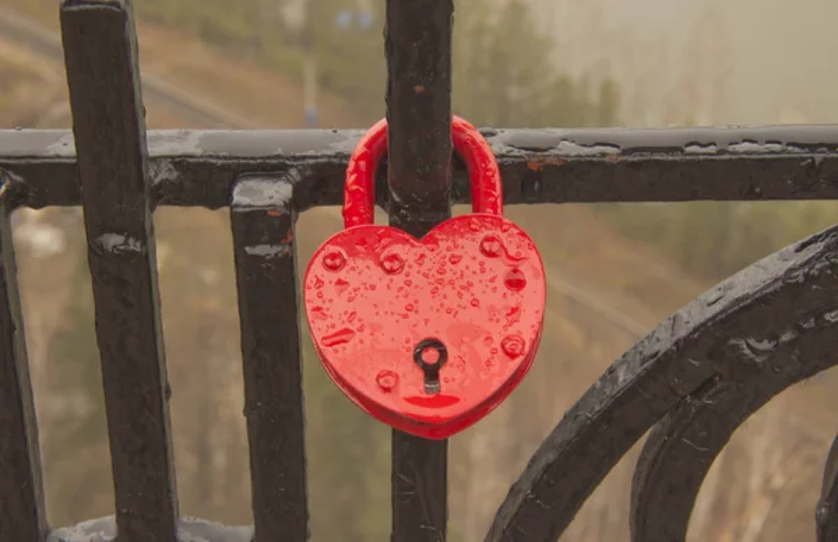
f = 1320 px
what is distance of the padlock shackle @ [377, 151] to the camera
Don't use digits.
Thirty-five centimetres.

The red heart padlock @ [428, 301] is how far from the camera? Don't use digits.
Thirty-four centimetres.

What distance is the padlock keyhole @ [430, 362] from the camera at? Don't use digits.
Thirty-three centimetres.

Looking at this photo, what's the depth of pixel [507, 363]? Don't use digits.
Thirty-four centimetres.

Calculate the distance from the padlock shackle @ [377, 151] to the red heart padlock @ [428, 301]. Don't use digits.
Four centimetres.

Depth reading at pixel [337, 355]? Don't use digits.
Thirty-four centimetres.

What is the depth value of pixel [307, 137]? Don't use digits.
Thirty-seven centimetres.

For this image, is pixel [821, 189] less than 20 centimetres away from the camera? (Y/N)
N.

